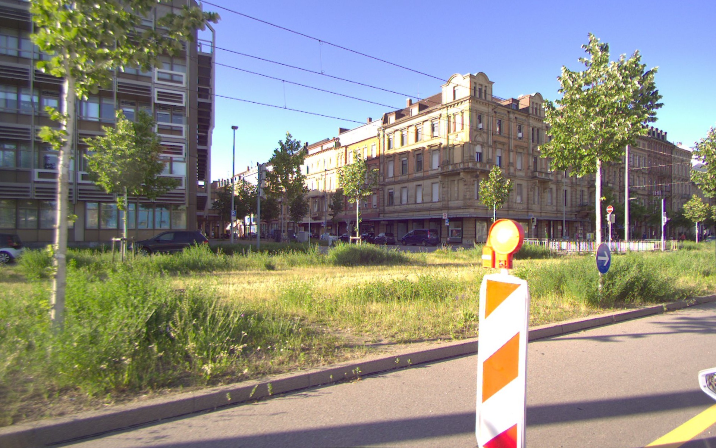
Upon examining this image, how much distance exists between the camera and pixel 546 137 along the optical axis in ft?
31.2

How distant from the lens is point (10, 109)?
2668 cm

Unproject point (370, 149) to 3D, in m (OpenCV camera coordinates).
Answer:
(1.53, -11.36, 56.60)

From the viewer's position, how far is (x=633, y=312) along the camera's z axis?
21.2ft

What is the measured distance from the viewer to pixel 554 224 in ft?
171

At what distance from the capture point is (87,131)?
28503mm

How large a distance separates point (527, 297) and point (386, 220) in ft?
152

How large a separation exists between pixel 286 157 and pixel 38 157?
1851 cm

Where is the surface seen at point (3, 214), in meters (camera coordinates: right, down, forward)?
(-26.08, -0.85, 26.82)

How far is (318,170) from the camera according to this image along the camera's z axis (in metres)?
69.0

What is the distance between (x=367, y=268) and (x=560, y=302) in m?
6.89

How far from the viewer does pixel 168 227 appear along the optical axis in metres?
30.8

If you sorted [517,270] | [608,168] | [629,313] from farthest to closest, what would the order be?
1. [608,168]
2. [517,270]
3. [629,313]

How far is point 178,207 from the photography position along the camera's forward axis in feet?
118

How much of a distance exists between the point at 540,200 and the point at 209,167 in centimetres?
4181

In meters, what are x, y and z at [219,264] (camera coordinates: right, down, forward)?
(-5.15, 1.33, 13.41)

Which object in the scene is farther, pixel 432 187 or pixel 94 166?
pixel 432 187

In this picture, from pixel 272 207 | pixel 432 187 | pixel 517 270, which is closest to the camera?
pixel 517 270

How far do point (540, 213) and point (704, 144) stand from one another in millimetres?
34353

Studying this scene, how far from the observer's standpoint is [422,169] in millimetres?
47641

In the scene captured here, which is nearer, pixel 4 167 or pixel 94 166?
pixel 94 166

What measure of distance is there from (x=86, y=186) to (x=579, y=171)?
33053 millimetres
